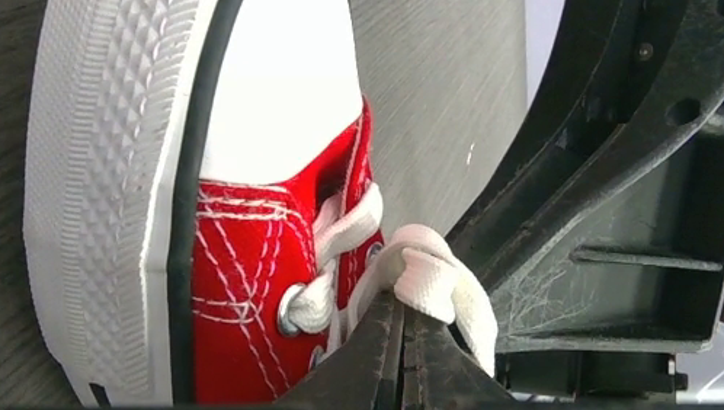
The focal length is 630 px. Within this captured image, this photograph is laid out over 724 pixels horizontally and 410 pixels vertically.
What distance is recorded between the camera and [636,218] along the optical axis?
0.156 metres

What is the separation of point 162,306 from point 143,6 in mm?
44

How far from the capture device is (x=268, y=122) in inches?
3.99

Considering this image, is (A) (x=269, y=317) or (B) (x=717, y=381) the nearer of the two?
(A) (x=269, y=317)

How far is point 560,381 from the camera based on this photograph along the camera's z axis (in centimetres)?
49.2

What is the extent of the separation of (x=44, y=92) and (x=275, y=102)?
0.033 m

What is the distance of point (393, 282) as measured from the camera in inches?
5.41

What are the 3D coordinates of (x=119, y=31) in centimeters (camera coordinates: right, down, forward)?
(-3.4, -2.4, 9.1)

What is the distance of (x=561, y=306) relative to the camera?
148 millimetres

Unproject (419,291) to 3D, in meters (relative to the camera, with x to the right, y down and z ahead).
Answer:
(0.012, 0.018, 0.130)

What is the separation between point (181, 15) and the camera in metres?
0.091

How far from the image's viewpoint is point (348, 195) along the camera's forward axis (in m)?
0.136

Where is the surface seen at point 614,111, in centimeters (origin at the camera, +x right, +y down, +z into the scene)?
(7.5, -2.8, 18.3)

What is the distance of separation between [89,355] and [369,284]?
57mm

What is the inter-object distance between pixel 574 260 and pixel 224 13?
0.099m

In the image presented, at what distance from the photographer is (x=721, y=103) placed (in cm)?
14.6

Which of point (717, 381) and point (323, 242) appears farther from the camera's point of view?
point (717, 381)

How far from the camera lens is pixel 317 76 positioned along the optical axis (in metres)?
0.117

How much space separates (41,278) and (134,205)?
0.023 metres

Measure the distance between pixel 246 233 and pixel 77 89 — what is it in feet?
0.104

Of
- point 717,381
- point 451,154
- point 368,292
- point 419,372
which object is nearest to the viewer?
point 419,372

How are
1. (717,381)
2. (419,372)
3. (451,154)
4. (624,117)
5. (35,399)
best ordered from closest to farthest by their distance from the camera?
1. (419,372)
2. (35,399)
3. (624,117)
4. (451,154)
5. (717,381)

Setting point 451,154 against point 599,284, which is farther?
point 451,154
